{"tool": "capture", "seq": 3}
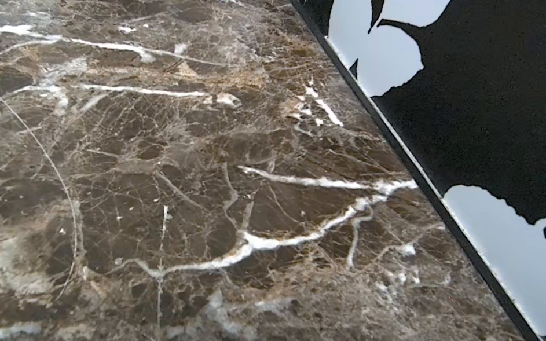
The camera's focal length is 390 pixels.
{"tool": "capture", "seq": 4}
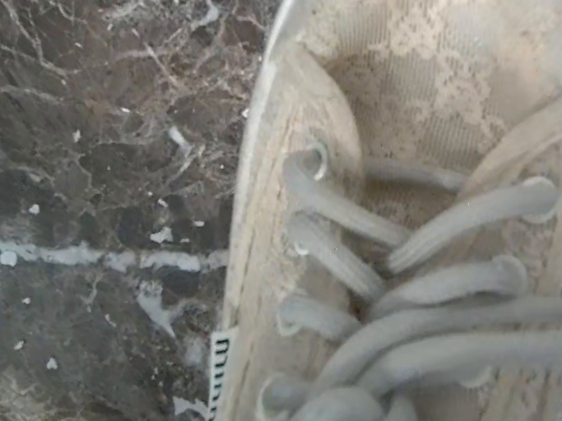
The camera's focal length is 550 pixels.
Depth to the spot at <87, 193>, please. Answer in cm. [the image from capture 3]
18.2
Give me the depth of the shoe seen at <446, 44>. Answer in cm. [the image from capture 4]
12.3
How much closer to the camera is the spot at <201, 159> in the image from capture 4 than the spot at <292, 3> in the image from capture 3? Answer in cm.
18.8
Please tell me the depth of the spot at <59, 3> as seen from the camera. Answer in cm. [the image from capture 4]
22.2
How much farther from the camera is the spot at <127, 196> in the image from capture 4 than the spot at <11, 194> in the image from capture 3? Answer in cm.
4.6
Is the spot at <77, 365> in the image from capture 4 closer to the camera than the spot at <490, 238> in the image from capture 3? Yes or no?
yes
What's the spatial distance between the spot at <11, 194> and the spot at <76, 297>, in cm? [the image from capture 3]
6.0
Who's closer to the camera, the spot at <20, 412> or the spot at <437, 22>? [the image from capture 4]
spot at <437, 22>
